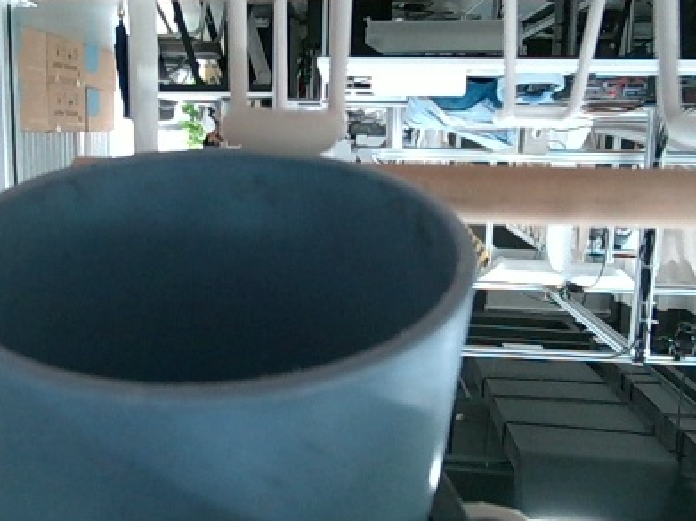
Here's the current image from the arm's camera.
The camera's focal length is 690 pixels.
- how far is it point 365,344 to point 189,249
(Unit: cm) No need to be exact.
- Between point 365,344 and point 189,249, the distance is 4 cm.
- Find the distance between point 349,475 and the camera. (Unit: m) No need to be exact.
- In this image, the depth of point 349,475 is roughly 0.08 m.
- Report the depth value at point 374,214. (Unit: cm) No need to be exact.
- In camera coordinates, point 374,214 has a depth of 11 cm.
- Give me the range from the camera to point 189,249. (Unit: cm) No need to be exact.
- Point 189,249 lies at roughly 12 cm from the camera.
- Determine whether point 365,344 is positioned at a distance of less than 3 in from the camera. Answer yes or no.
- no
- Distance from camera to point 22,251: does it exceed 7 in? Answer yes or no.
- no
